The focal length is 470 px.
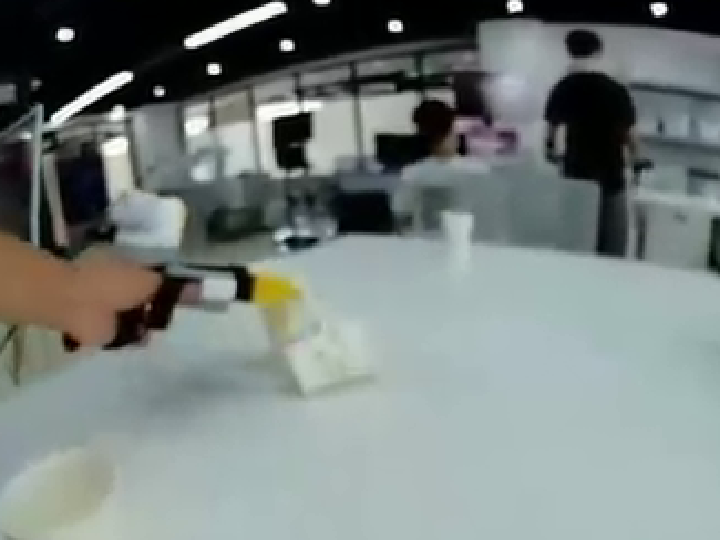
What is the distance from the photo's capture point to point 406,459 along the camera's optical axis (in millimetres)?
358

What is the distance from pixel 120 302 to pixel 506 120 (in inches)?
119.94

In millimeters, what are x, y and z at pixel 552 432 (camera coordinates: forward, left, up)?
(376, -175, -138)

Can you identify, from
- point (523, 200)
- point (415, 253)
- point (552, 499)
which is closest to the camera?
point (552, 499)

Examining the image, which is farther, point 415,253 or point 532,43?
point 532,43

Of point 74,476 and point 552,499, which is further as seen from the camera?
point 552,499

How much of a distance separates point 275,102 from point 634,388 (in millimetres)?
5964

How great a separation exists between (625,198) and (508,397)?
7.261 feet

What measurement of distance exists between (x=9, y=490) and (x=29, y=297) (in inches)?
7.60

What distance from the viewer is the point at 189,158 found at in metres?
5.808

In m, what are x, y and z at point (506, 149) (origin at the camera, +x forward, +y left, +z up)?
(3.007, -0.979, 0.841)

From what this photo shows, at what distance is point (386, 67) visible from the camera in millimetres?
5500

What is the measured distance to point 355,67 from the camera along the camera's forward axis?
5.587 metres

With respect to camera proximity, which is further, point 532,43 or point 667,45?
point 532,43

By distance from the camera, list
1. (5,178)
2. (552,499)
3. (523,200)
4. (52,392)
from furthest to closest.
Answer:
(523,200) > (5,178) > (52,392) > (552,499)

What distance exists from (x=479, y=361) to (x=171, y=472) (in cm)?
35.3

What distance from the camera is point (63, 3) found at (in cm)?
299.5

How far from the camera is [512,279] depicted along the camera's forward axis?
0.844 meters

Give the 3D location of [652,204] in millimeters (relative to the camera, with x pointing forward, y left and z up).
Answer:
(2353, -1696, 456)

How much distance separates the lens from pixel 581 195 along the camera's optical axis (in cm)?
119.0

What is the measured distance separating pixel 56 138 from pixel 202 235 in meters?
2.570

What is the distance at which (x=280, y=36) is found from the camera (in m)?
5.588

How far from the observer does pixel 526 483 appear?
31.6cm
